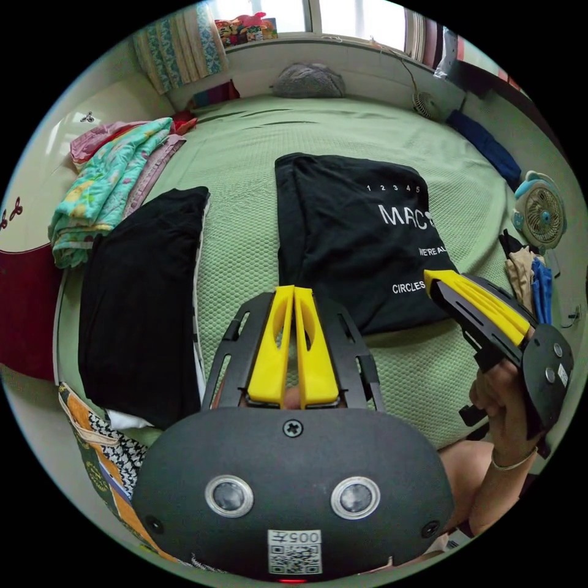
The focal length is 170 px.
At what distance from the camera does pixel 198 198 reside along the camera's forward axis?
27.3 cm

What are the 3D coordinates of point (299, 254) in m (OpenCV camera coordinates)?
(0.005, -0.069, 0.264)

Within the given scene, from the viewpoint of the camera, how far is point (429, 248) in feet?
0.904

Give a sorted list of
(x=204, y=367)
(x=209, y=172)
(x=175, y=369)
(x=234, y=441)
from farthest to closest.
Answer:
(x=209, y=172)
(x=204, y=367)
(x=175, y=369)
(x=234, y=441)

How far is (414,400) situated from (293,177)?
1.569 feet

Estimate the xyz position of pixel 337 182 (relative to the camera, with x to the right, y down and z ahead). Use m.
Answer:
(0.084, -0.239, 0.304)

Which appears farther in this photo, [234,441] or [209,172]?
[209,172]

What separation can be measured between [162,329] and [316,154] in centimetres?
53.8

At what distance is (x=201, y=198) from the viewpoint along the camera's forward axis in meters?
0.278

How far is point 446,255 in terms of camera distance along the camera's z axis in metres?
0.264

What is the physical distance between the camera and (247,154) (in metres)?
0.403

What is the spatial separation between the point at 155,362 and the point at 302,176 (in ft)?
1.407

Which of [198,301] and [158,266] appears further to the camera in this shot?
[198,301]

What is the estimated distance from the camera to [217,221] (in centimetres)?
31.6

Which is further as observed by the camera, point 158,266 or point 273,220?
point 273,220

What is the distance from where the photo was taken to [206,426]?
0.045 m

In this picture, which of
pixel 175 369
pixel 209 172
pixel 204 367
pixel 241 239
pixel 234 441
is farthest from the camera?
pixel 209 172

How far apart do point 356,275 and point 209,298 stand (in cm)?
24.4

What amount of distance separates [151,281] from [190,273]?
0.070m

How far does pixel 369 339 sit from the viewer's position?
247 mm

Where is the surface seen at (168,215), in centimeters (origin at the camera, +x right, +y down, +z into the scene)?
(-24.0, -15.4, 24.5)

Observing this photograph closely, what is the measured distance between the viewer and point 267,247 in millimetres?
288

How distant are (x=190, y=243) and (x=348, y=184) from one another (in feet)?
1.055
